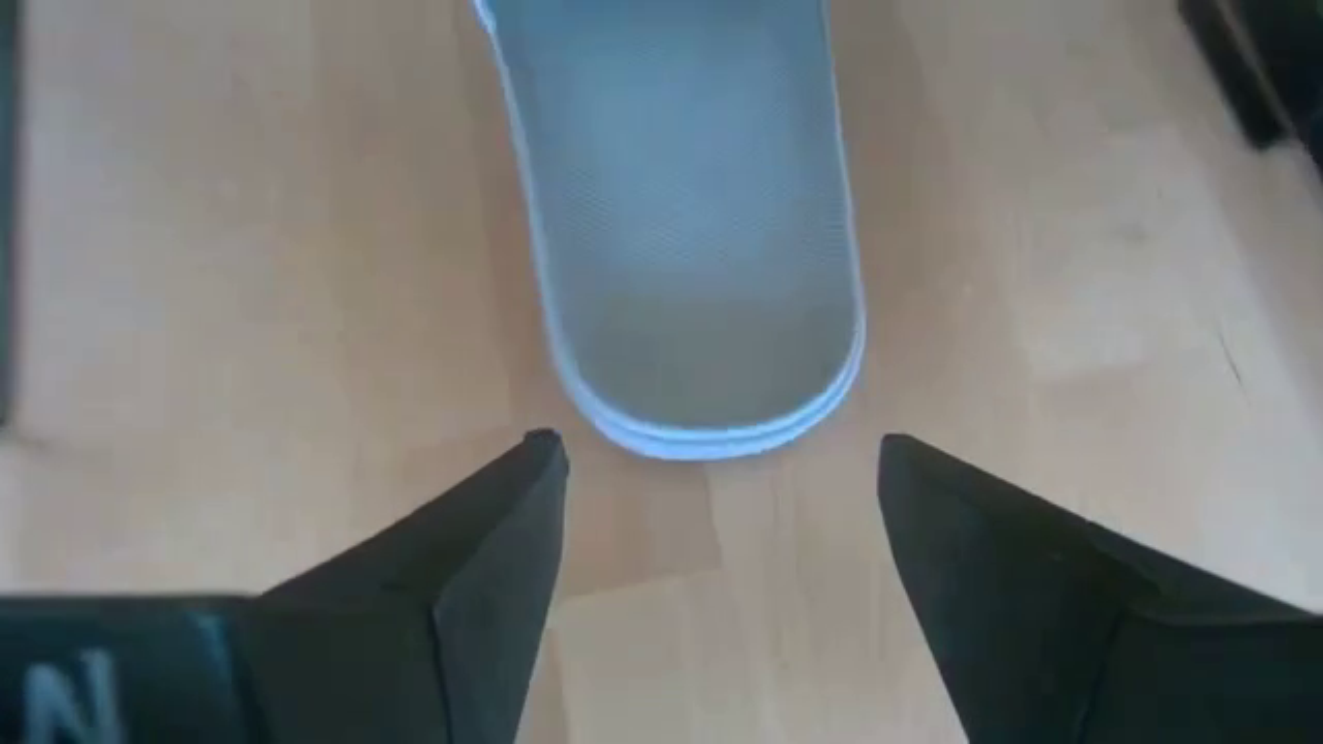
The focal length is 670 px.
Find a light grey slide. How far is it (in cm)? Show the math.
Location: (672, 91)
Edge pixels: (534, 237), (848, 197)
Size in pixels = sqrt((848 - 534)^2 + (237 - 197)^2) = 317 px
Actual size: about 8.9 cm
Depth = focal length * actual size / size in pixels = 670 * 8.9 / 317 = 18.8 cm
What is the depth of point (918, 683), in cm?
16.1
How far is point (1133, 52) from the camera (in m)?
0.200
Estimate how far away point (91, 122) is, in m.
0.214
